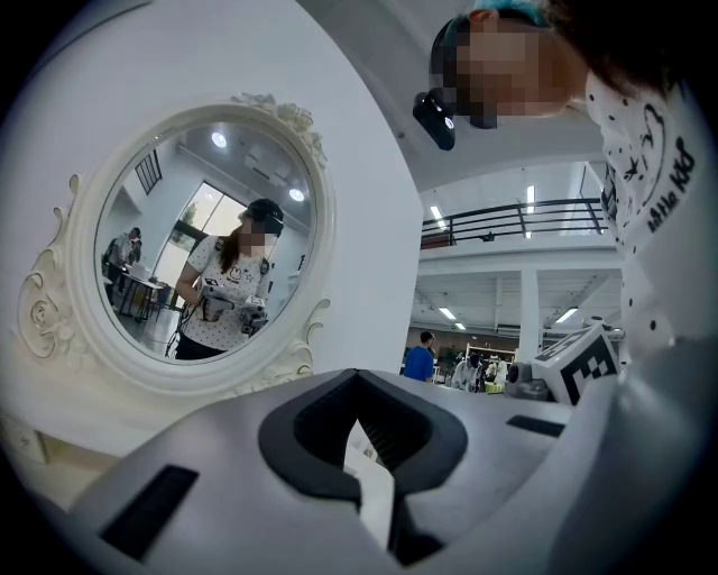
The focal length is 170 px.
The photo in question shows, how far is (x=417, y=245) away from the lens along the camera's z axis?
98.8cm

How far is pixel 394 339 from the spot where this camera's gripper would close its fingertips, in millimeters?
684

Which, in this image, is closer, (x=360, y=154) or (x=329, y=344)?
(x=329, y=344)

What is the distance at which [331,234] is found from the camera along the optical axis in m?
0.420

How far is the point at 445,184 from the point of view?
3737 millimetres

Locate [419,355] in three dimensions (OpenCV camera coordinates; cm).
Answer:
(99.1, 111.5, 260.1)

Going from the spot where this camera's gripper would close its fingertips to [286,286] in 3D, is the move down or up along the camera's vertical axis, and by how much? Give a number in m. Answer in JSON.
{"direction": "up", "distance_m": 0.055}

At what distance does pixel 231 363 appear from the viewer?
250 mm

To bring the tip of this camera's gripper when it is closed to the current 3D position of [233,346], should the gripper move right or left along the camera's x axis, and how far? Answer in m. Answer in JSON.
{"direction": "left", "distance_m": 0.256}

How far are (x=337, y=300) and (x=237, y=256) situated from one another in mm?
273

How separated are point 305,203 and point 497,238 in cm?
391.9

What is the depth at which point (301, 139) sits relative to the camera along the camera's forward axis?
1.121 ft

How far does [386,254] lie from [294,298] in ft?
1.455

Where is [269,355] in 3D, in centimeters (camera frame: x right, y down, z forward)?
(-17.6, 13.4, 30.2)

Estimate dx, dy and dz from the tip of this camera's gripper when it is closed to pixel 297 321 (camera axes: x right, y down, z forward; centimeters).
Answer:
(-14.0, 2.0, 24.3)

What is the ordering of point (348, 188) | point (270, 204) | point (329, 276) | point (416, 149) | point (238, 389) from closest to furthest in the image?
point (238, 389)
point (270, 204)
point (329, 276)
point (348, 188)
point (416, 149)

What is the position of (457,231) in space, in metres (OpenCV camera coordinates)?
(1.988, -1.130, 3.067)

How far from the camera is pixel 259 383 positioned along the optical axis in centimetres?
29.2

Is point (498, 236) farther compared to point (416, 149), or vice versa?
point (416, 149)

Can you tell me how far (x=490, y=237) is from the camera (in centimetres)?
285.6

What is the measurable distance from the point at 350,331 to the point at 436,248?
287.0cm

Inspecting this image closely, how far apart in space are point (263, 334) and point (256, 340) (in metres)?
0.019

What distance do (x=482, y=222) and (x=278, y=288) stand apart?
3.945 m

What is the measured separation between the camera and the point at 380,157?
0.668 m

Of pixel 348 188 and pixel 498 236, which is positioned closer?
pixel 348 188

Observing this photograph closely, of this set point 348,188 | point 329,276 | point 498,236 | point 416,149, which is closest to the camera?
point 329,276

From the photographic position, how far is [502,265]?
2.135 meters
